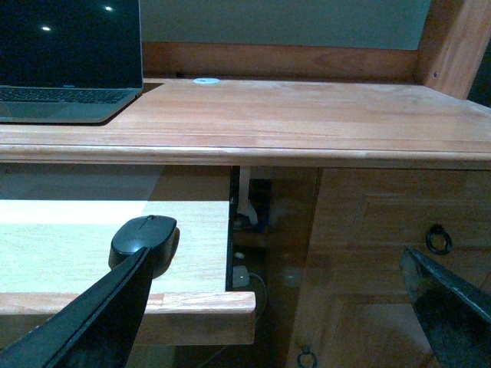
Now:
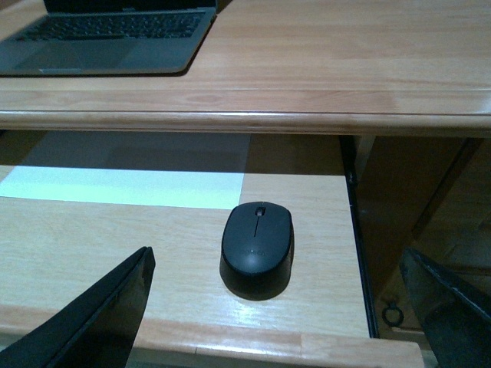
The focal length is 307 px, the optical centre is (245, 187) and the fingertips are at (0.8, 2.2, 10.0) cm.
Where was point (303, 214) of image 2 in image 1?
[189, 225]
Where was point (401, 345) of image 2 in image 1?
[243, 294]
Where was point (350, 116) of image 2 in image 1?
[222, 149]
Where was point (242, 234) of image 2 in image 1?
[130, 229]
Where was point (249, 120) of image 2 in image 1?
[147, 152]
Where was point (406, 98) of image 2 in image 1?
[265, 140]
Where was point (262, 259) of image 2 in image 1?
[142, 242]
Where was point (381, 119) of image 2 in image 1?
[244, 151]
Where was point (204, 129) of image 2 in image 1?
[112, 160]
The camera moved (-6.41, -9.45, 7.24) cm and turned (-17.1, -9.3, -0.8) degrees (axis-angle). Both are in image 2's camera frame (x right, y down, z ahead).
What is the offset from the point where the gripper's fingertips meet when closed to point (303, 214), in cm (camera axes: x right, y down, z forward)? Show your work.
In image 1: (189, 225)
Lens distortion: small
Without the rotation = (189, 225) rotated by (17.1, 9.3, 0.8) degrees = (240, 132)
Shift in y = 132 - 214 = -82 px
Pixels from centre = 132 - 187 = -55 px
Depth = (focal length · move down - pixels from centre · move ahead) / shift = (307 · (-9.45) - (-55) · 7.24) / (-82) = (-2901.15 - (-398.2)) / (-82) = -2502.95 / (-82) = 30.5 cm
Right of the camera = (x - centre x) · depth / focal length = (303 - 245) · 30.5 / 307 = 5.8 cm
Down from the camera = (y - centre y) · depth / focal length = (214 - 187) · 30.5 / 307 = 2.7 cm
From the fingertips = (right, down, depth) - fingertips = (5.8, 2.7, 30.5) - (0.8, 2.2, 10.0) = (5.0, 0.5, 20.5) cm
Between the fingers? no
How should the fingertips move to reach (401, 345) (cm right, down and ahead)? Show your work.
In image 1: (243, 294)
Lens distortion: small
Without the rotation = (243, 294) rotated by (17.1, 9.3, 0.8) degrees = (291, 199)
Shift in y = 199 - 345 = -146 px
Pixels from centre = 199 - 187 = 12 px
Depth = (focal length · move down - pixels from centre · move ahead) / shift = (307 · (-9.45) - 12 · 7.24) / (-146) = (-2901.15 - 86.88) / (-146) = -2988.03 / (-146) = 20.5 cm
Right of the camera ≈ 10.6 cm
Down from the camera ≈ 10.7 cm
From the fingertips = (right, down, depth) - fingertips = (10.6, 10.7, 20.5) - (0.8, 2.2, 10.0) = (9.8, 8.5, 10.5) cm
Between the fingers? no
